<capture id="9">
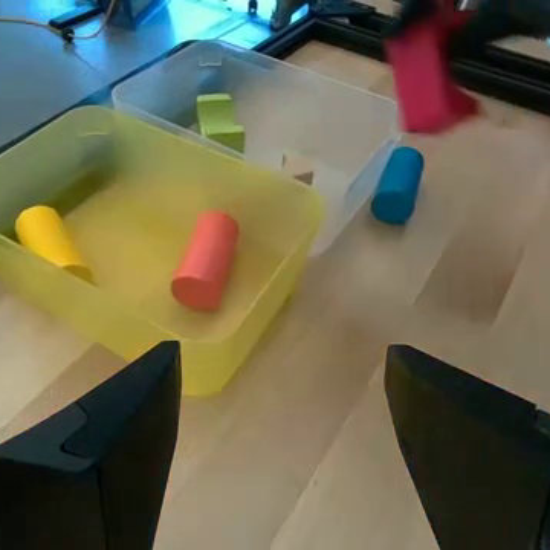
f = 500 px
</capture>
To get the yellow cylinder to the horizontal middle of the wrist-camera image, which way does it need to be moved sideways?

right

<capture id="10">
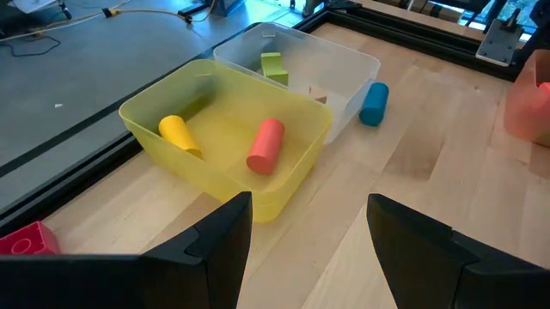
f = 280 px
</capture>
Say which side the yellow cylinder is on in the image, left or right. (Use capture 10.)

left

